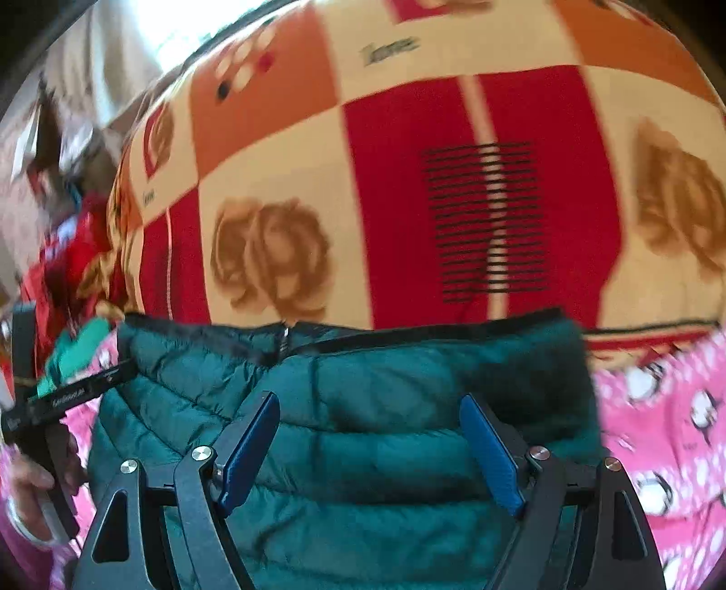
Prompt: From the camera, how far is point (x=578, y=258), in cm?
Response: Estimated at 19.2 centimeters.

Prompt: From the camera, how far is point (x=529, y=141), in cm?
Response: Estimated at 17.8 centimeters.

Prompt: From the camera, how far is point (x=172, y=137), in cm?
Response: Estimated at 31.8 centimeters.

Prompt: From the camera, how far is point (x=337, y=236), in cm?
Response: Estimated at 27.2 centimeters.

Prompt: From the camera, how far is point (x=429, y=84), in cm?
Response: Estimated at 18.8 centimeters.

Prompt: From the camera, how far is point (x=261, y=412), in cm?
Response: Estimated at 9.9 centimeters.

